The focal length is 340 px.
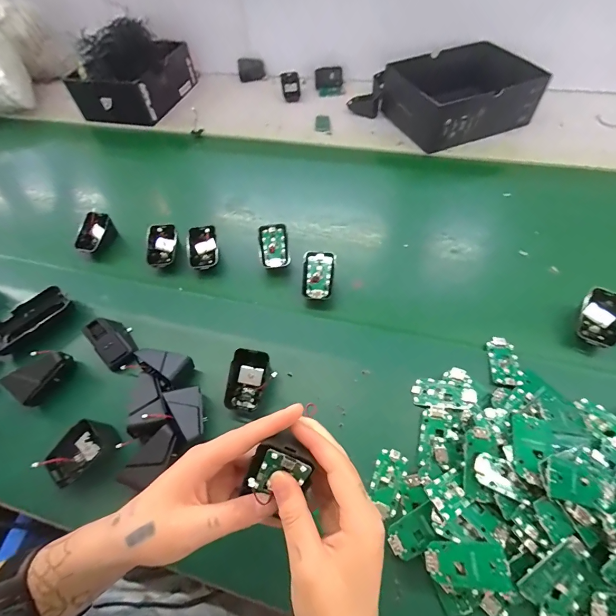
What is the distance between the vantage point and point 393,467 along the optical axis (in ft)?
1.158

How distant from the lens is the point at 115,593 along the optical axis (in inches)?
15.05

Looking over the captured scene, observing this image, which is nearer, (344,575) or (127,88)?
(344,575)

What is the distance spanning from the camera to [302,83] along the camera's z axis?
2.830 ft

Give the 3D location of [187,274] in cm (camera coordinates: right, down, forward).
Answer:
(-18.3, -5.1, 51.2)

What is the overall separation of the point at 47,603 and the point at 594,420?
19.99 inches

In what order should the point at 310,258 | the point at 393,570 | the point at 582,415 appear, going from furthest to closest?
the point at 310,258 → the point at 582,415 → the point at 393,570

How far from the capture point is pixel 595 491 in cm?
29.3

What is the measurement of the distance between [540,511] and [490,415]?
0.085m

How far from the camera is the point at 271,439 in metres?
0.239

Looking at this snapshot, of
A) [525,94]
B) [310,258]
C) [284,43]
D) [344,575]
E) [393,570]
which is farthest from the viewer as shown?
[284,43]

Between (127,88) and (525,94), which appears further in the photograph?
(127,88)

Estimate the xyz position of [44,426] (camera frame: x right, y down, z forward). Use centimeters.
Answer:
(-33.5, 15.1, 42.9)

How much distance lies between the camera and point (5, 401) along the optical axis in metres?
0.434

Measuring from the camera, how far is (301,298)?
19.10 inches

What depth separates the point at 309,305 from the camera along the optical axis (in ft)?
1.586

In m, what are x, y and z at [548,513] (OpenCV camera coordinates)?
(0.205, 0.176, 0.288)

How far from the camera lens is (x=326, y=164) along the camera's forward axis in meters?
0.683

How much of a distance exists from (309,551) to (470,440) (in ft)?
0.653

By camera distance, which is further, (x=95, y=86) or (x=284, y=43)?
(x=284, y=43)

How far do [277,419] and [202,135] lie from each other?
2.374ft

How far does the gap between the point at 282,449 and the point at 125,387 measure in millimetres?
314

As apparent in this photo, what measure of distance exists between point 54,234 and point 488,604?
1.467m
